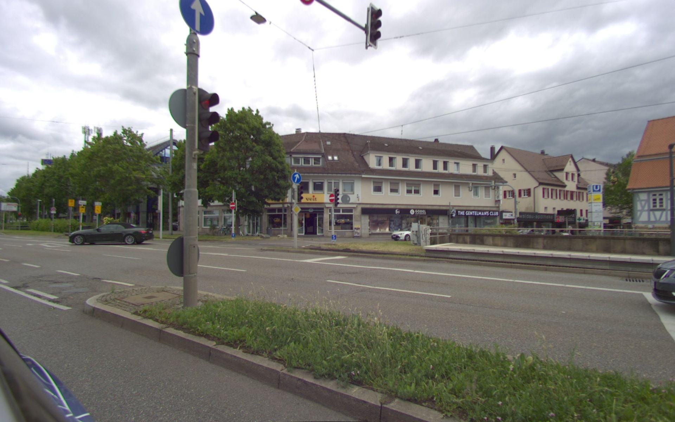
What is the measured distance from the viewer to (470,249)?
17.2 meters

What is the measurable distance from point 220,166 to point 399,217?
2154cm

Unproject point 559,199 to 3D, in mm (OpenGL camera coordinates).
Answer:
(33953, 1505, -52480)

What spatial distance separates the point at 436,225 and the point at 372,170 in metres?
10.7

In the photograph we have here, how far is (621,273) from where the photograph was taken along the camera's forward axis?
11828 millimetres

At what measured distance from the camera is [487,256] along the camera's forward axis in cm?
1546

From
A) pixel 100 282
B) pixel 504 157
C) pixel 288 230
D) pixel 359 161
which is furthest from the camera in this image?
pixel 504 157

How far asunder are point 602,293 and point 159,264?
1380 centimetres

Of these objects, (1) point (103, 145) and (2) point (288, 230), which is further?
(1) point (103, 145)

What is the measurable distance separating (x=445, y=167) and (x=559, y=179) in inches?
911

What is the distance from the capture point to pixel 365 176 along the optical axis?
38.1m

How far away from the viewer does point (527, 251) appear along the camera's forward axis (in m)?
15.7

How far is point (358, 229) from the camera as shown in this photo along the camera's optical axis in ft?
125

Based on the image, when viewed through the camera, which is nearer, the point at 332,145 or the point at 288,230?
the point at 288,230

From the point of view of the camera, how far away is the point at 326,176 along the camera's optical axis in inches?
1469

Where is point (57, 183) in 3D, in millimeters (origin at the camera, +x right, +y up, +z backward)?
(-50768, 4705, -64797)

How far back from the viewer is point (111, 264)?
13.2 metres

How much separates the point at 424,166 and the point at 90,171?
4404 cm

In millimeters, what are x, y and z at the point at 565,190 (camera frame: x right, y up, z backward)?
(35761, 2942, -53724)

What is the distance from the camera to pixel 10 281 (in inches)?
369

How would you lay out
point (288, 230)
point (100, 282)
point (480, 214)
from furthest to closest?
point (480, 214) → point (288, 230) → point (100, 282)

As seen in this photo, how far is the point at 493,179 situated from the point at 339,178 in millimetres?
21147
